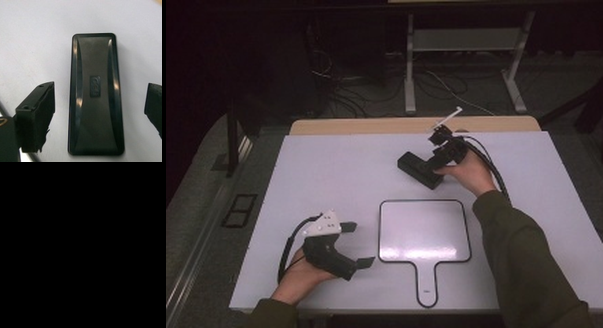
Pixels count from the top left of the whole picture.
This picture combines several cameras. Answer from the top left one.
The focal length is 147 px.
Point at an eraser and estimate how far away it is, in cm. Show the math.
Pixel: (96, 92)
Opposite edges: (70, 94), (119, 94)
Apparent span = 119 - 70 = 49 px
True span ≈ 4.7 cm
Depth = focal length · true span / apparent span = 147 · 4.7 / 49 = 14.1 cm
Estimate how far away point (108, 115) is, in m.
0.13
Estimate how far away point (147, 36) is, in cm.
18.5
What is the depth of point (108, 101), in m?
0.14
